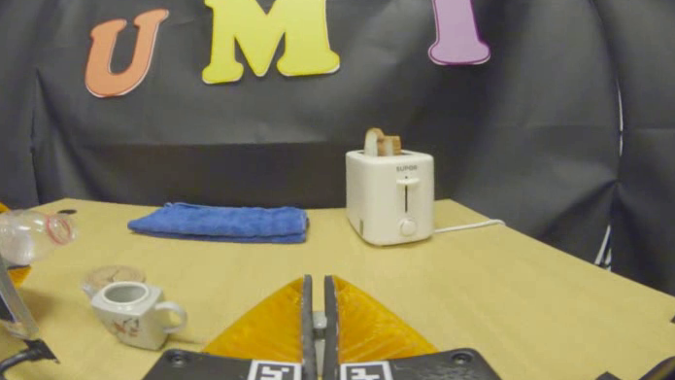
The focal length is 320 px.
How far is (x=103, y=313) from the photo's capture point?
0.620ft

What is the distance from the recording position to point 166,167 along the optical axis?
2.429ft

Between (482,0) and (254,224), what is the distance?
79.2 cm

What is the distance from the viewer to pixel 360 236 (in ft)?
1.921

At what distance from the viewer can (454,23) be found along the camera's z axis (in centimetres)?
60.0

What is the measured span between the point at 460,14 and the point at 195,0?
0.744 m

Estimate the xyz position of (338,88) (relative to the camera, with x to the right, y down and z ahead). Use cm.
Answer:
(0.4, -26.6, 68.8)

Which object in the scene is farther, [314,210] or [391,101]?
[314,210]

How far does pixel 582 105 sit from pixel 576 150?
129mm

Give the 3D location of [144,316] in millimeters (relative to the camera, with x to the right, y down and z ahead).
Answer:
(-155, 128, 202)

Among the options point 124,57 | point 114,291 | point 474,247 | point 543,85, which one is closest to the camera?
point 114,291

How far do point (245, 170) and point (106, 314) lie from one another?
584 millimetres

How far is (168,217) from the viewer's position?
594 mm

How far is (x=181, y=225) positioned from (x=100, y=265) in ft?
0.652

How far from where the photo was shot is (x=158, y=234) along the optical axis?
537 mm

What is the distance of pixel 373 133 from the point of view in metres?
0.596

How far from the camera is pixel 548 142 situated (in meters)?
0.636

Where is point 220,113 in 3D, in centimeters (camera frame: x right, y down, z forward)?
(-29.4, -21.2, 71.8)

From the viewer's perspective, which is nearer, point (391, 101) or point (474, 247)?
point (474, 247)

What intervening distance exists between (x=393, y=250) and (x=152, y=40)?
2.933ft

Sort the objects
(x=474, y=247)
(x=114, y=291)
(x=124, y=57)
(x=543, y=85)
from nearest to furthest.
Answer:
(x=114, y=291) → (x=474, y=247) → (x=543, y=85) → (x=124, y=57)

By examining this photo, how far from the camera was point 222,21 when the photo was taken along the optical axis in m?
0.677

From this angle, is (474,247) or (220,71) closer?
(474,247)
